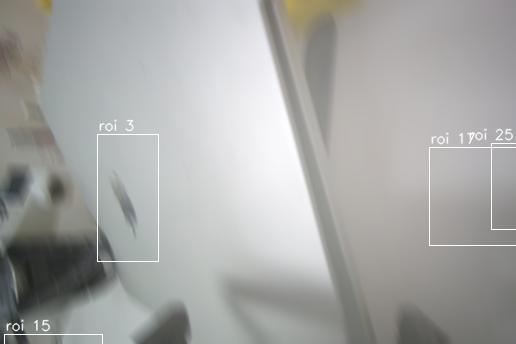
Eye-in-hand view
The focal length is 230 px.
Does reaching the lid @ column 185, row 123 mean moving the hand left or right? Left.
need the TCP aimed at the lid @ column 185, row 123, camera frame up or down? Up.
